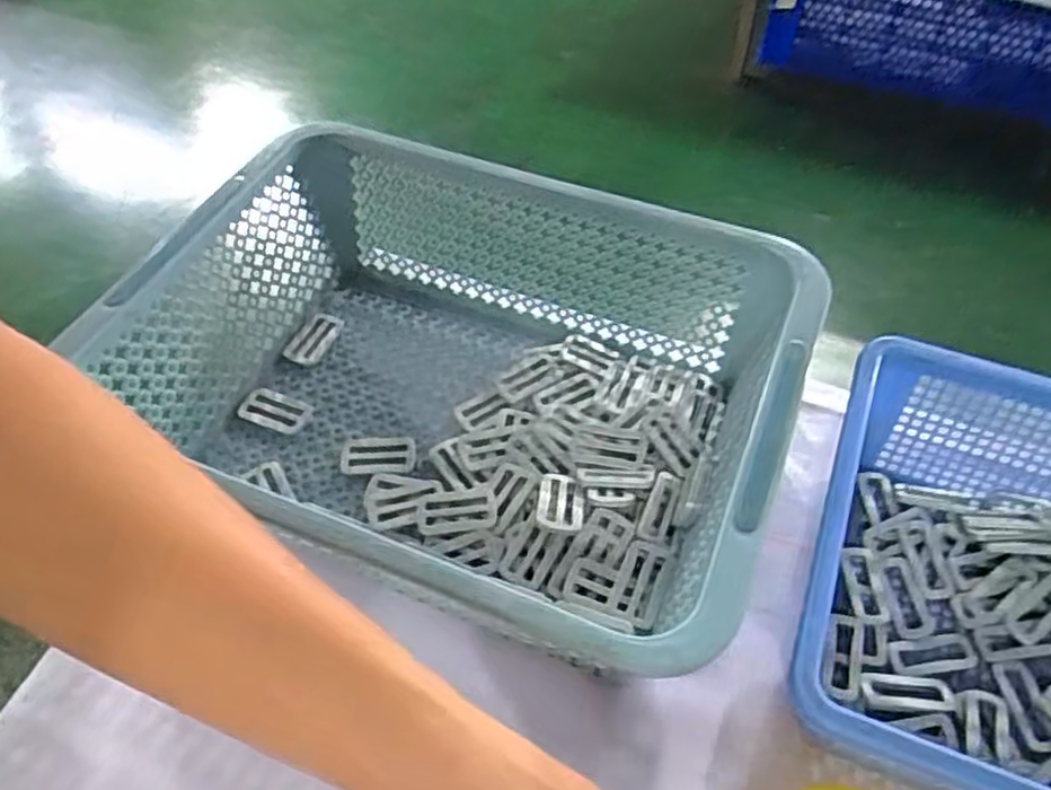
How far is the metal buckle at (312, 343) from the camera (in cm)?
60.8
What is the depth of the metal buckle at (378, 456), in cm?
54.3
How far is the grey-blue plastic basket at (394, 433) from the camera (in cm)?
50.5
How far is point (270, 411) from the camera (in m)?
0.564
